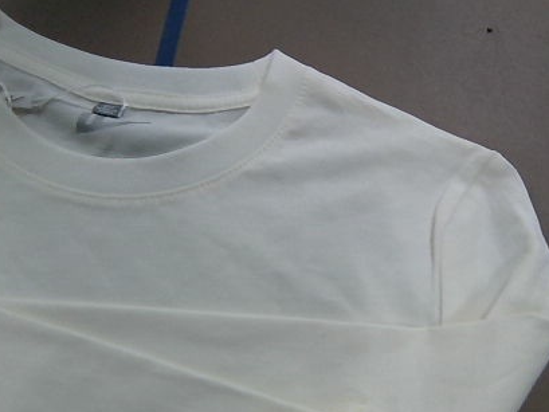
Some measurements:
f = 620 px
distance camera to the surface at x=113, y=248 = 32 cm
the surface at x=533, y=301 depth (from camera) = 31 cm
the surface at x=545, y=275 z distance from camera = 31 cm
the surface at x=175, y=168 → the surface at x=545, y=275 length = 20 cm
